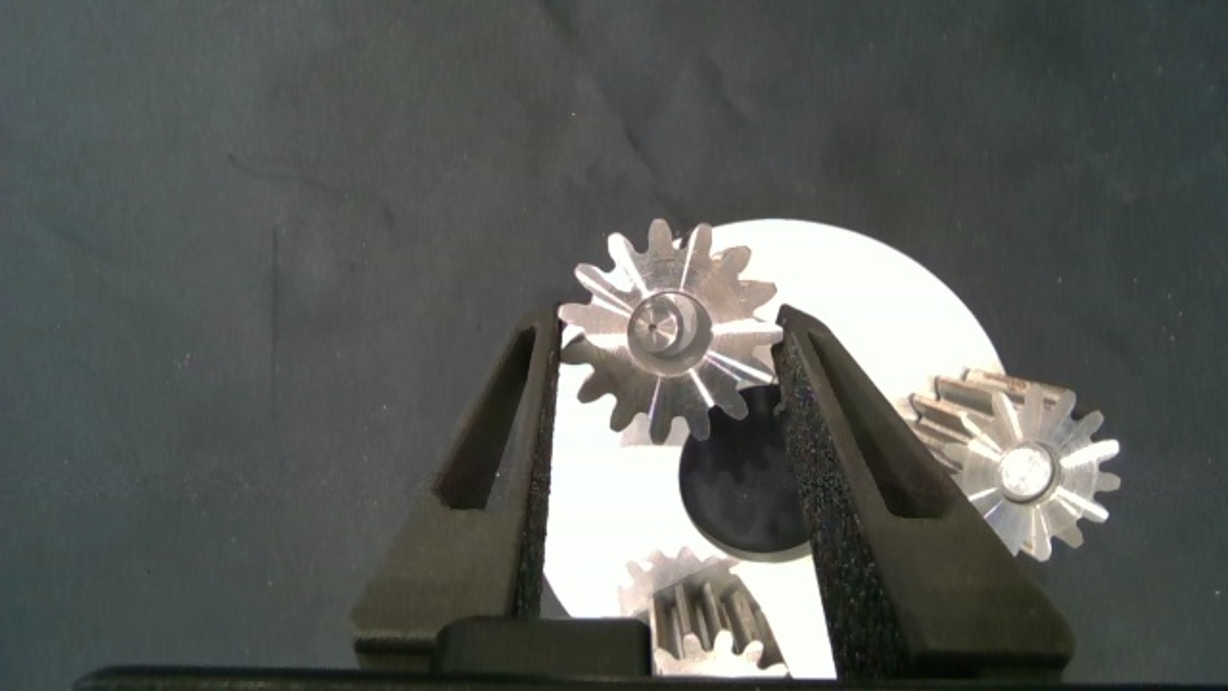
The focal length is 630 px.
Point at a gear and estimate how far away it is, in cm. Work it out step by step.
Location: (666, 323)
Opposite edges: (660, 221), (677, 414)
Size in the image = sqrt((677 - 660)^2 + (414 - 221)^2) = 194 px
True size ≈ 3.4 cm
Depth = focal length * true size / size in the image = 630 * 3.4 / 194 = 11.0 cm
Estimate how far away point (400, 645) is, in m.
0.064
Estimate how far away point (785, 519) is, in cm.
17.8
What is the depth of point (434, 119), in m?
0.170
